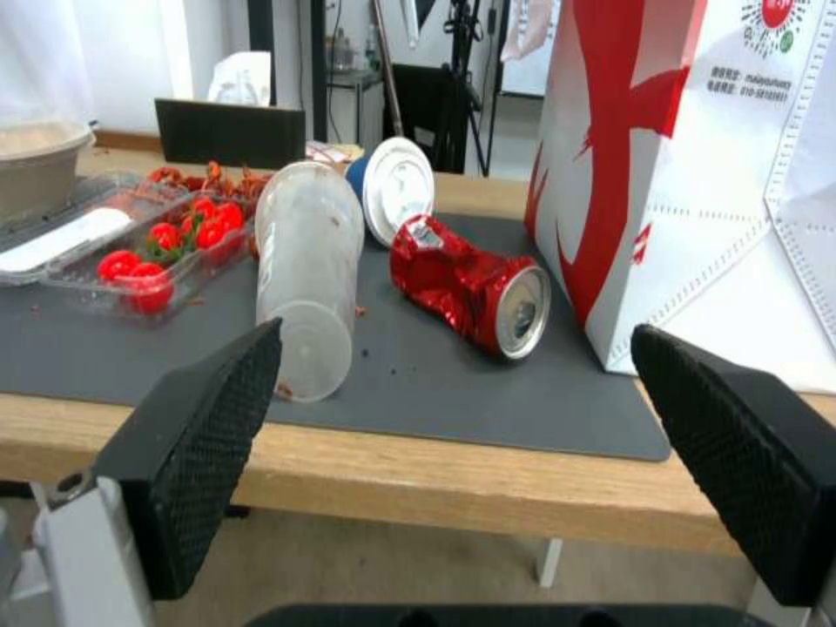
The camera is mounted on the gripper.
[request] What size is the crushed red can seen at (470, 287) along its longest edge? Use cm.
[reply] Roughly 14.1 cm at its longest.
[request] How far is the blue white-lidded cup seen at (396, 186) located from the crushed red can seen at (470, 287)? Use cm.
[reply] roughly 19.3 cm
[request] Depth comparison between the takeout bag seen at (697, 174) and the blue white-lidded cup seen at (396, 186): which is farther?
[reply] The farther one is the blue white-lidded cup.
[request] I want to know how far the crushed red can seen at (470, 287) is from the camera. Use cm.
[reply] Estimated at 31.8 cm.
